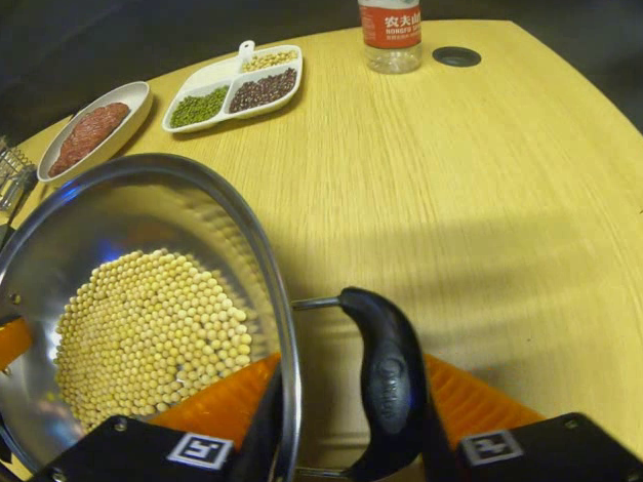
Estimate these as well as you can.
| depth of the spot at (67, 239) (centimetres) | 21 |
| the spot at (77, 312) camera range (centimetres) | 21 |
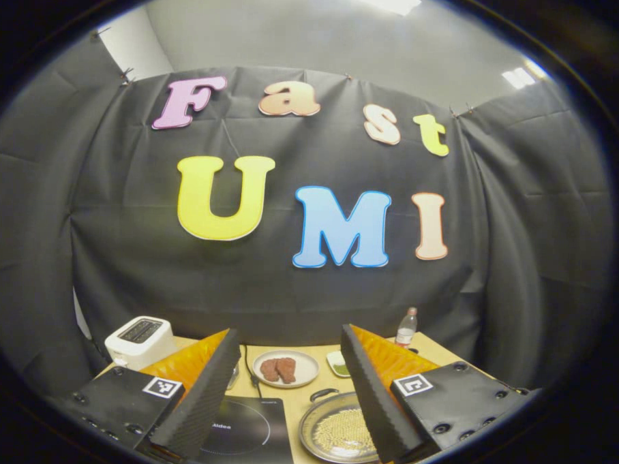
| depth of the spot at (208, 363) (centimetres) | 9 |
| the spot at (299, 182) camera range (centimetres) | 79 |
